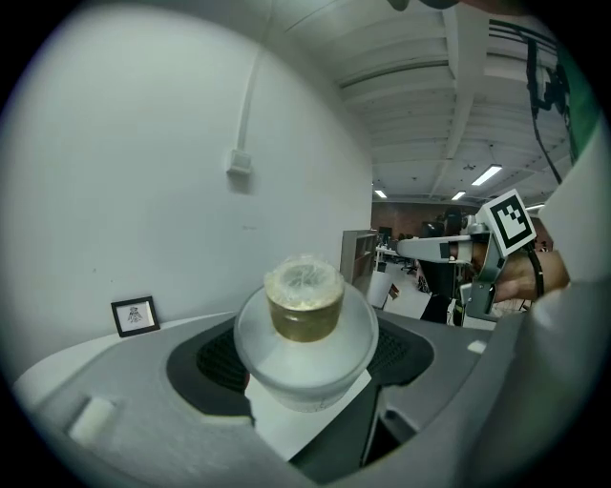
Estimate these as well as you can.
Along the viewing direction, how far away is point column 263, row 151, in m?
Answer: The camera is 0.600 metres from point column 263, row 151.
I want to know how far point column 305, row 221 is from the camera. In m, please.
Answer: Its depth is about 0.905 metres.
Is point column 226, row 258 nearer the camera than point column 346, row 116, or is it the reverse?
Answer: Point column 226, row 258, it seems.
